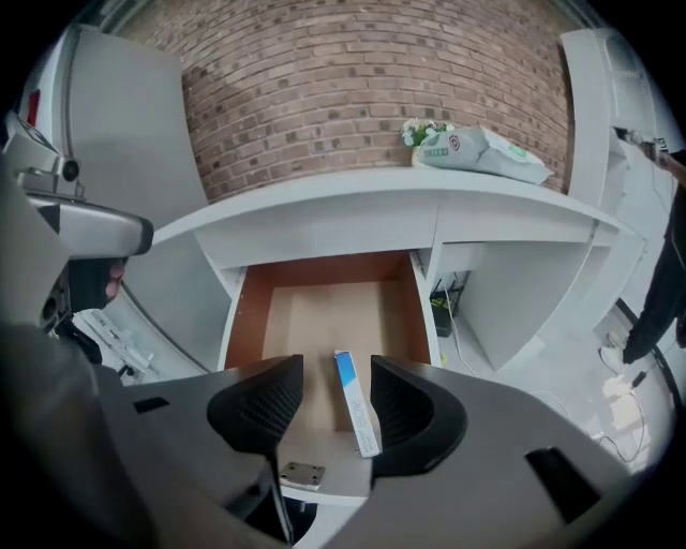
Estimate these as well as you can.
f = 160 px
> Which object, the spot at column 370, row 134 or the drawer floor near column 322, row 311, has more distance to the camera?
spot at column 370, row 134
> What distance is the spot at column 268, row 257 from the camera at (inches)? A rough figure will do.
7
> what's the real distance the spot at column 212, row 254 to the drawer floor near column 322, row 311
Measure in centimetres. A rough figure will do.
21
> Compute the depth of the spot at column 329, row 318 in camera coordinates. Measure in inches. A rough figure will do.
12
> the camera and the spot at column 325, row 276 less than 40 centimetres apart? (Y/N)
Y.
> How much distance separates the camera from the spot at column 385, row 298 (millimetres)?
313
